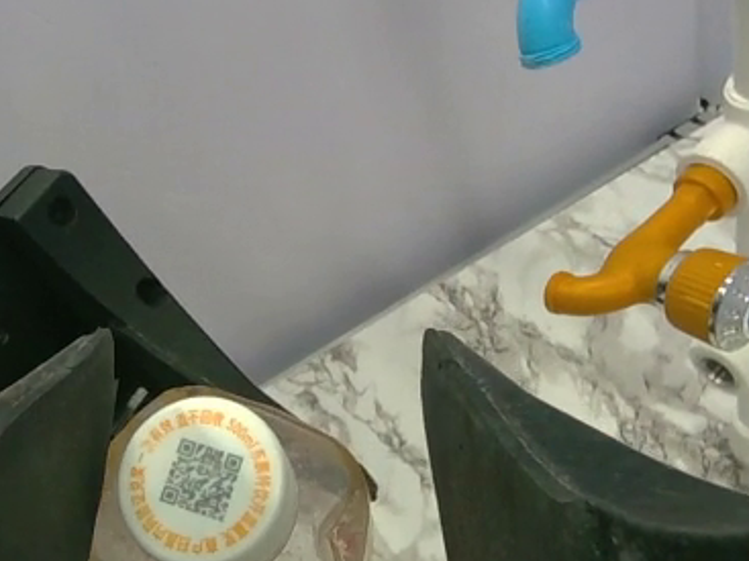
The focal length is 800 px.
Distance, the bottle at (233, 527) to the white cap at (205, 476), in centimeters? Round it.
About 1cm.
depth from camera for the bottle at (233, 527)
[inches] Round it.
5in, roughly.
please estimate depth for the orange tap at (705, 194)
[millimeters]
Depth: 365mm.
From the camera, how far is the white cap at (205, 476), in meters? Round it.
0.13m.
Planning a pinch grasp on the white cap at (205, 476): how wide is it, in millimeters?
About 31mm, judging by the image.
